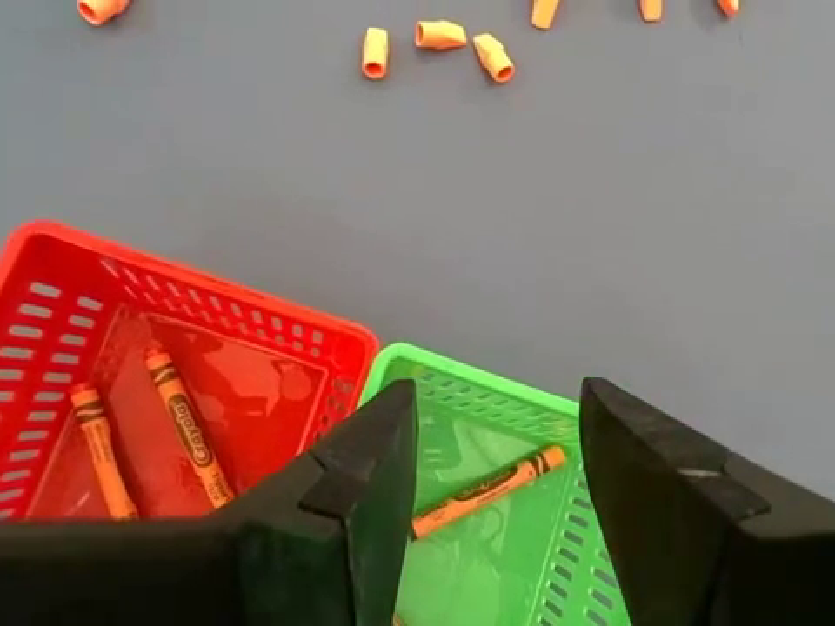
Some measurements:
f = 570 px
how much do i slide the jaws over and up or down so they're lined up on the green tray seen at x=472, y=435
Use centimetres. Format: JSON Count right and up as positive. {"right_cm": -0.2, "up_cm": -7.7}
What distance lies between the red tray seen at x=253, y=386 and the tips of the gripper (centimetres)? Format: JSON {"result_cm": 14.5}
From where this photo was taken, how far away is the green tray seen at x=472, y=435 (centimetres)? Format: JSON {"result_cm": 23.7}
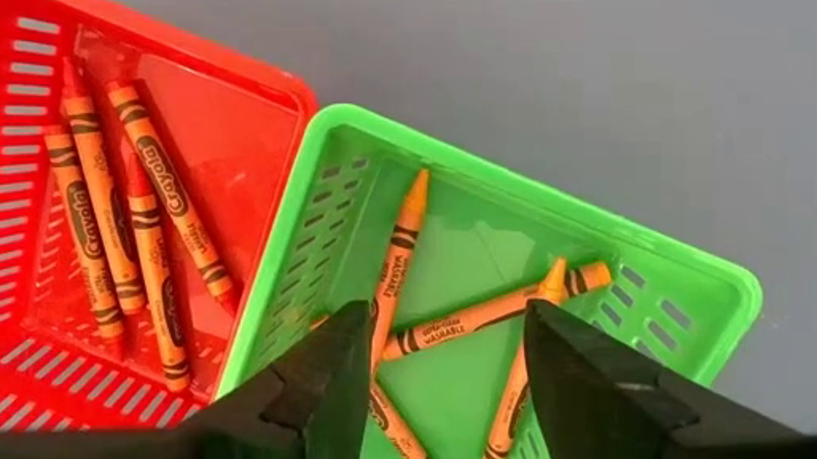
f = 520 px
What distance lies between the green tray seen at x=693, y=292 and the tips of the gripper (centimetres)? Format: JSON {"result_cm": 6.9}
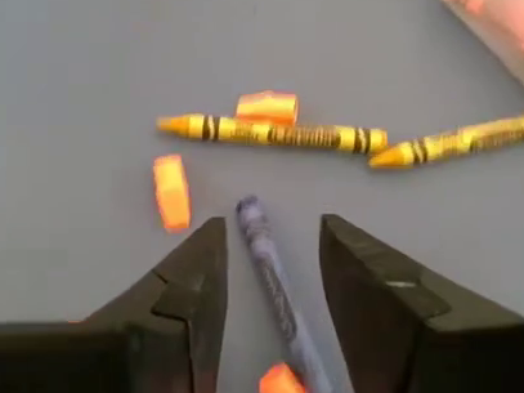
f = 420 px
What distance lies between the dark blue crayon seen at x=264, y=267 and the tips of the gripper (centimetres)? Format: JSON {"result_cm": 4.2}
